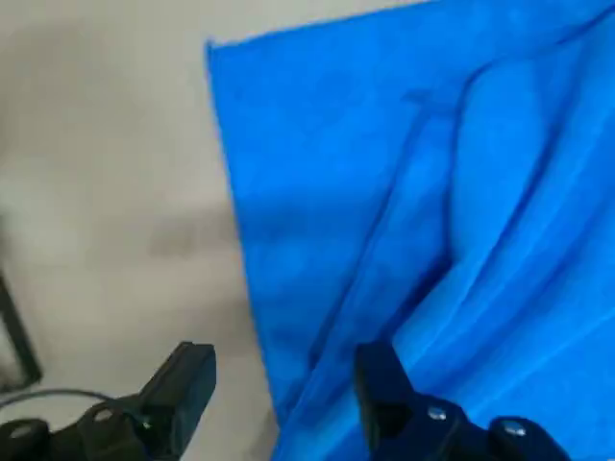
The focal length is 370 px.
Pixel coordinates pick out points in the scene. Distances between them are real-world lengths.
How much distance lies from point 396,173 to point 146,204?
0.164 meters

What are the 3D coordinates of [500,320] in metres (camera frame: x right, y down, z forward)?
(0.132, 0.060, 0.258)

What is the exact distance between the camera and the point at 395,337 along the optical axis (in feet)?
0.839

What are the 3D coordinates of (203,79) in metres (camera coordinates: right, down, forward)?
(-0.066, -0.096, 0.229)

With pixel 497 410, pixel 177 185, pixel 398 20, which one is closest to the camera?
pixel 398 20

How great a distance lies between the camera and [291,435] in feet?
0.873

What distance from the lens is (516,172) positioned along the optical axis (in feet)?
0.771

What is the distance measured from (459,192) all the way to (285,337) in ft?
0.500

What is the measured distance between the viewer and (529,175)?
235mm

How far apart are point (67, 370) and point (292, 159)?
0.735ft

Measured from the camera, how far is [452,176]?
236 millimetres

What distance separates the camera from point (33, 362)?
26.5 cm

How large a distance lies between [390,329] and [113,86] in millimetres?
240

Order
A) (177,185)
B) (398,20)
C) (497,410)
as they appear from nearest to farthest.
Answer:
1. (398,20)
2. (177,185)
3. (497,410)

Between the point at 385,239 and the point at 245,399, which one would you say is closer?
the point at 385,239

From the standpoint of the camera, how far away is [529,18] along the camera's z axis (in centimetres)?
22.0

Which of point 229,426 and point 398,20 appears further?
point 229,426

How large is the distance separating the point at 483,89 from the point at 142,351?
0.947 ft

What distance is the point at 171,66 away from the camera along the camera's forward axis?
0.227 m

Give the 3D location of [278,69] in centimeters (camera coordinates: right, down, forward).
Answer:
(-2.0, -10.0, 22.4)

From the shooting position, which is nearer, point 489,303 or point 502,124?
point 502,124

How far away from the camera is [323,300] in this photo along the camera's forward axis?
0.836 feet

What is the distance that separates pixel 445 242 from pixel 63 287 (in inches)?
10.34
